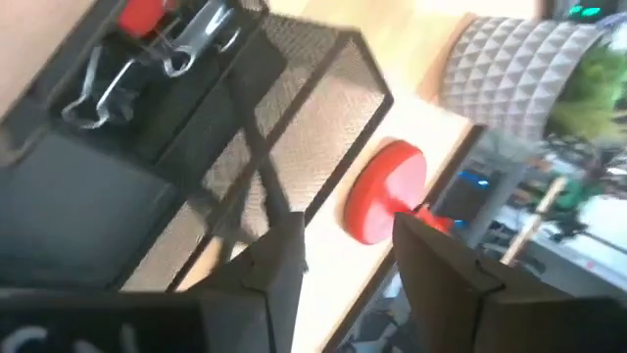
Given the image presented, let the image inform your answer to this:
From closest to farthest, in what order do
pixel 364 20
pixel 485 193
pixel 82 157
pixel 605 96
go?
pixel 82 157 → pixel 364 20 → pixel 605 96 → pixel 485 193

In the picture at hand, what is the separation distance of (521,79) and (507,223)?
3090 mm

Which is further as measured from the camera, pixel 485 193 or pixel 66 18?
pixel 485 193

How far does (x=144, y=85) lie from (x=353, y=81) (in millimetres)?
106

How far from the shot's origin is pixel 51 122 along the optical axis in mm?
154

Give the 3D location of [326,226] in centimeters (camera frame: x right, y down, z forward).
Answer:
(1.6, 6.0, 38.5)

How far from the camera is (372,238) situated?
424mm

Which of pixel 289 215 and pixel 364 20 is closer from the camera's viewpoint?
pixel 289 215

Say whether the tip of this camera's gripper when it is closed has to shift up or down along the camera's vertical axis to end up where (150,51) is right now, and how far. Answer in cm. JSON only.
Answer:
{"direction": "up", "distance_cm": 7.7}

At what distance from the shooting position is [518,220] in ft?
9.462

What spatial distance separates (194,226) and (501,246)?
3338 millimetres

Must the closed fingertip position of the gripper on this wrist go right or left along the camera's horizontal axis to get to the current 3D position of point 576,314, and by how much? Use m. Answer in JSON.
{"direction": "right", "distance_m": 0.022}

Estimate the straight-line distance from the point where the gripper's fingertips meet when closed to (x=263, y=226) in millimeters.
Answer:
57

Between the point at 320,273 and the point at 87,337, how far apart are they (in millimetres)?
414

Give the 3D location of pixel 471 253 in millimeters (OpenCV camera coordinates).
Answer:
(36, 18, 73)

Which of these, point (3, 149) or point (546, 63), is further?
point (546, 63)

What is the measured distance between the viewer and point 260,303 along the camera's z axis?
0.062 m

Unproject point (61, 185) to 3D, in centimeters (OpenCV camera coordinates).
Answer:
(-13.6, 0.5, 16.9)

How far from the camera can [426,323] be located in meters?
0.080

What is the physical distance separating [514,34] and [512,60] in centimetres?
3.1

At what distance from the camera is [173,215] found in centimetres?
22.7

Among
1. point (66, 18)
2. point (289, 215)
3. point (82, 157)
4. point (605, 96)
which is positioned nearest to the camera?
point (289, 215)

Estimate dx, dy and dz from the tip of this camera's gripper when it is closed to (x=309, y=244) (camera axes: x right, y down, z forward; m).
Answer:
(-0.016, 0.062, 0.268)

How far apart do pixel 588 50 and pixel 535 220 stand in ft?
9.623

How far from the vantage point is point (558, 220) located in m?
2.855

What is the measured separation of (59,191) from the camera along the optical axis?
0.170m

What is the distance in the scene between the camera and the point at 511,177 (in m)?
2.769
